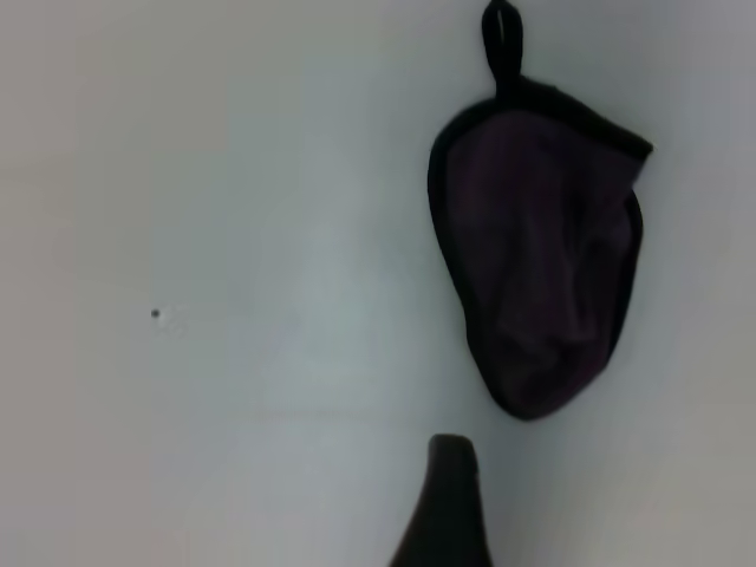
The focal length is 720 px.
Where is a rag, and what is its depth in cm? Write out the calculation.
Pixel: (538, 266)
Opposite edges: (512, 415), (548, 85)
Apparent size = √((548 − 512)² + (415 − 85)²) = 332 px
Physical size ≈ 17.5 cm
Depth = focal length × physical size ÷ apparent size = 720 × 17.5 ÷ 332 = 38.0 cm
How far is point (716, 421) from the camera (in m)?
0.410
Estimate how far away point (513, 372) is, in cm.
38.4
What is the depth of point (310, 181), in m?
0.374
